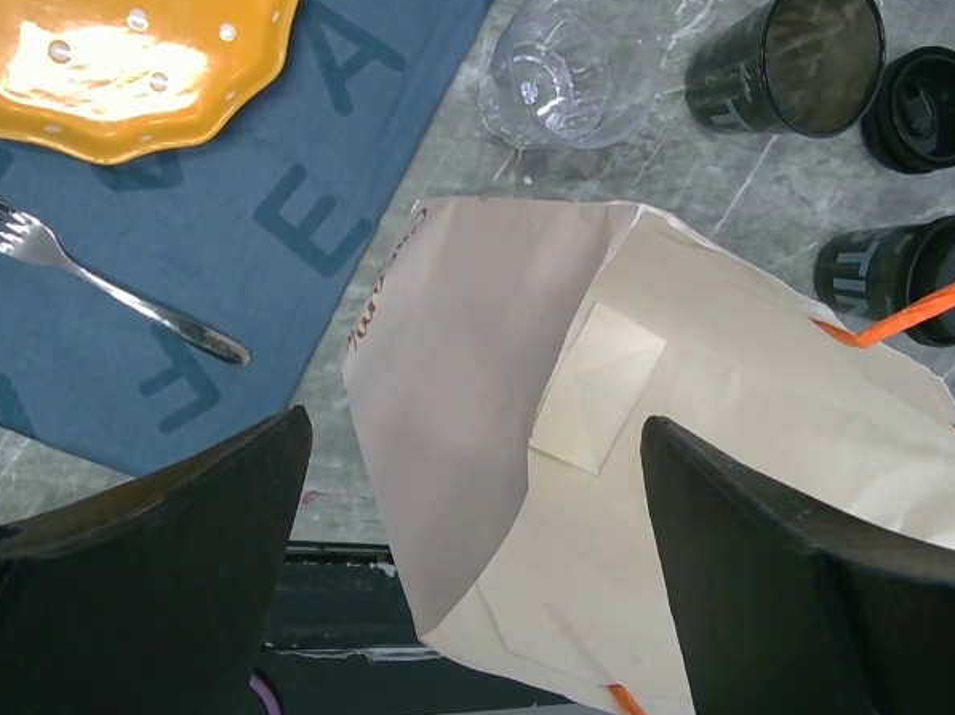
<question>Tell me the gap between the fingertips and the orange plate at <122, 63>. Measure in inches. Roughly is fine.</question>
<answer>The orange plate at <122, 63> is 12 inches away.</answer>
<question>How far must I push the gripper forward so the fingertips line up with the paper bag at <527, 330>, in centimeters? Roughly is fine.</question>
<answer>Close to 3 centimeters.</answer>
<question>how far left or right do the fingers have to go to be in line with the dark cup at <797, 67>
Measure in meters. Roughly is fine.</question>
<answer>Something like 0.20 meters to the right.</answer>
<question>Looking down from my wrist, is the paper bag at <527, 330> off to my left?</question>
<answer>No.</answer>
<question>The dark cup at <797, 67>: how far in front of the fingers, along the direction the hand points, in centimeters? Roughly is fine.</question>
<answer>Roughly 33 centimeters.</answer>
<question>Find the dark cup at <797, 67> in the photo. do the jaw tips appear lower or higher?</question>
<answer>In the photo, the jaw tips appear lower than the dark cup at <797, 67>.</answer>
